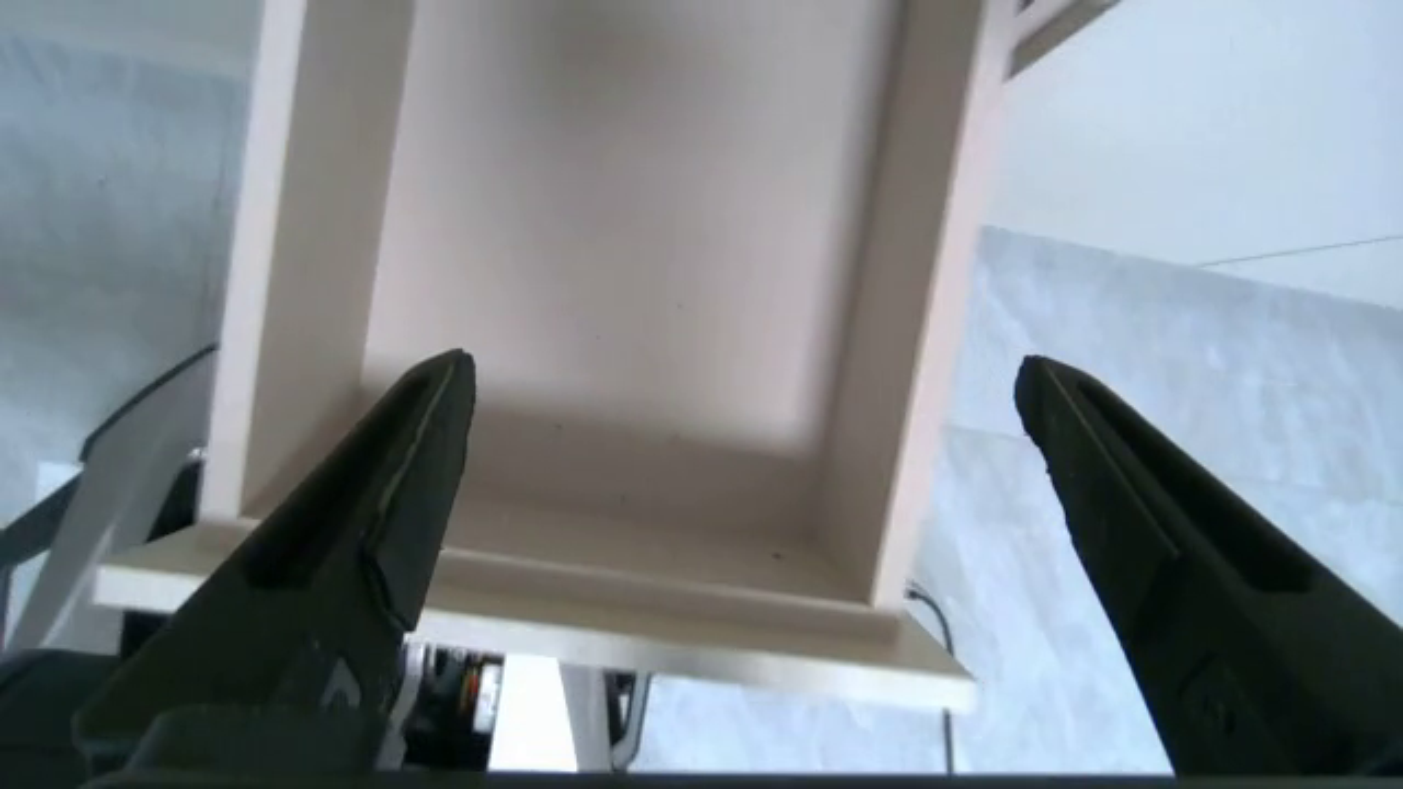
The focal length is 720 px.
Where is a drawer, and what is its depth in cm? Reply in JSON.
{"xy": [630, 196], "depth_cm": 49.5}
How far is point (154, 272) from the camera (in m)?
0.818
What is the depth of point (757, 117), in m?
0.491
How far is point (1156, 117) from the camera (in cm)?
42.6
